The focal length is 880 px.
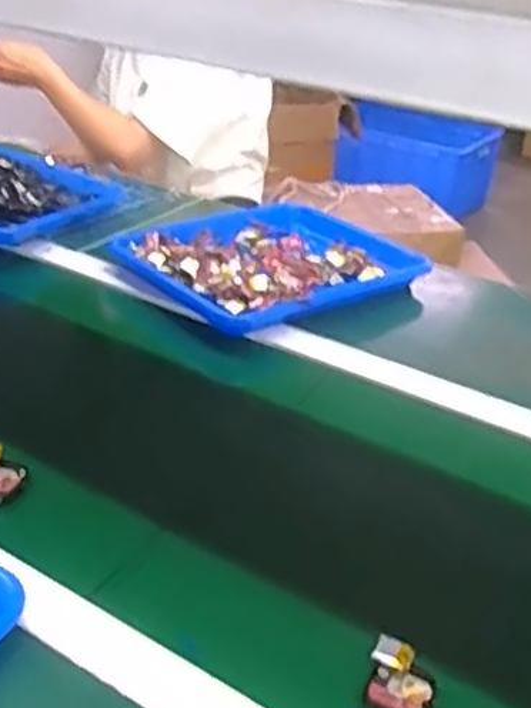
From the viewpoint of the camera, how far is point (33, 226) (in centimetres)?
99.6

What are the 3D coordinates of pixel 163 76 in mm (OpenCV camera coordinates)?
(-158, -429, 1326)

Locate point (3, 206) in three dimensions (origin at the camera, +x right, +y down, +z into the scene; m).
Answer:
(-0.324, -0.183, 1.050)

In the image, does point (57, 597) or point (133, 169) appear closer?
point (57, 597)

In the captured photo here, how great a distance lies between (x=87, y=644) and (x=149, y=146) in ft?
2.99

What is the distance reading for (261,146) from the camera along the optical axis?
1410 mm

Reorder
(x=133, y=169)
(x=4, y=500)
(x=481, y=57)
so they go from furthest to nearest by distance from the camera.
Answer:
(x=133, y=169) → (x=4, y=500) → (x=481, y=57)

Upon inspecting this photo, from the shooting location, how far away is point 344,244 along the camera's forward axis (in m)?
1.08

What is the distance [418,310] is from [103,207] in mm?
414

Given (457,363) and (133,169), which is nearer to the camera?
(457,363)

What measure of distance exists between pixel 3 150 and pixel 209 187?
0.33 meters

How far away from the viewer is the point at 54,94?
1301 millimetres

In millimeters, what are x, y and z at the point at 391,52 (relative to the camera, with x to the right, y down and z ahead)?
(48, -116, 340)

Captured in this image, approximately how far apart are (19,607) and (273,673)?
162 mm

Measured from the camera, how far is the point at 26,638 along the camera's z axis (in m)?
0.54

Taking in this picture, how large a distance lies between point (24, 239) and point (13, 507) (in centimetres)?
44.0

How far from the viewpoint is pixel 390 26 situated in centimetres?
34.1

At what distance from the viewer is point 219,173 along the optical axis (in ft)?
4.55

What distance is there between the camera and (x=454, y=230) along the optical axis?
236.6 centimetres

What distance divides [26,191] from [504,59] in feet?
2.81

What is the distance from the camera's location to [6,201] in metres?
1.05

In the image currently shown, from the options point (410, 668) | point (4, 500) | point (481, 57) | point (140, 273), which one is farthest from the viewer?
point (140, 273)
